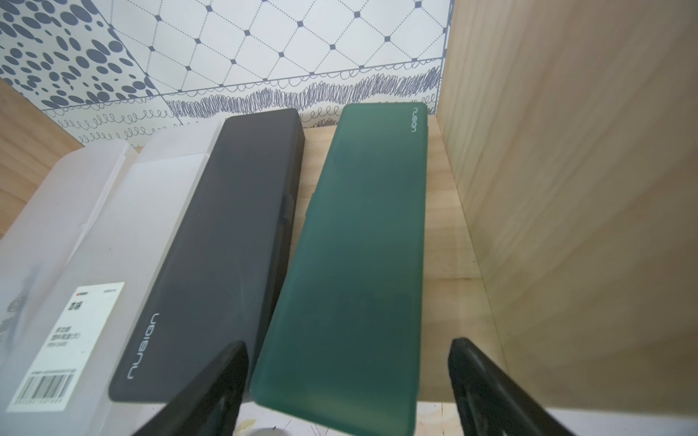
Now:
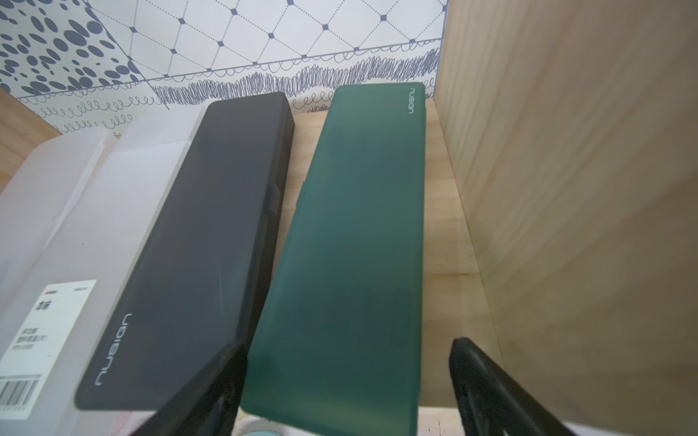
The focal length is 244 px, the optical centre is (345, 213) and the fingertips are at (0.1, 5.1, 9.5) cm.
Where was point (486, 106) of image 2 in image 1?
[486, 124]
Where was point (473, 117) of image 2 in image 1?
[474, 134]
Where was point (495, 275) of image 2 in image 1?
[496, 278]
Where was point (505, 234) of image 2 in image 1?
[505, 239]
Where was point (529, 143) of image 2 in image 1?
[525, 158]
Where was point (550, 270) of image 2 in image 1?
[546, 270]
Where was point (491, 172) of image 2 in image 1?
[490, 183]
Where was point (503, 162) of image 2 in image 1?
[502, 175]
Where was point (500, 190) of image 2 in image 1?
[499, 200]
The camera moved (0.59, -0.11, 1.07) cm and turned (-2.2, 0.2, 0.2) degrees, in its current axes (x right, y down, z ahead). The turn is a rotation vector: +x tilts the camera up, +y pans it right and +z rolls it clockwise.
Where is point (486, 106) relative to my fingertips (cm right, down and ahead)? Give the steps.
Same point in image 1: (486, 124)
Lens distortion: small
Corrected for the turn = (486, 124) rotated by (2.2, -0.2, -0.2) degrees = (487, 113)
Parallax in y = 113 - 106 = 7 px, too small to triangulate
Estimated depth ≈ 11.2 cm
Right of the camera ≈ 6.5 cm
Down from the camera ≈ -4.6 cm
From the fingertips = (right, down, depth) - fingertips = (6.5, -4.6, 11.2) - (0.1, 5.1, 9.5) = (6.4, -9.7, 1.7) cm
Would closing now pinch that exact spot? no
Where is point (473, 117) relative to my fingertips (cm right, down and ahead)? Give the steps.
Same point in image 1: (474, 134)
Lens distortion: small
Corrected for the turn = (474, 134) rotated by (2.2, -0.2, -0.2) degrees = (474, 123)
Parallax in y = 123 - 117 = 6 px, too small to triangulate
Estimated depth ≈ 12.8 cm
Right of the camera ≈ 6.7 cm
Down from the camera ≈ -4.6 cm
From the fingertips = (right, down, depth) - fingertips = (6.7, -4.6, 12.8) - (0.1, 5.1, 9.5) = (6.6, -9.7, 3.3) cm
Would closing now pinch that exact spot? no
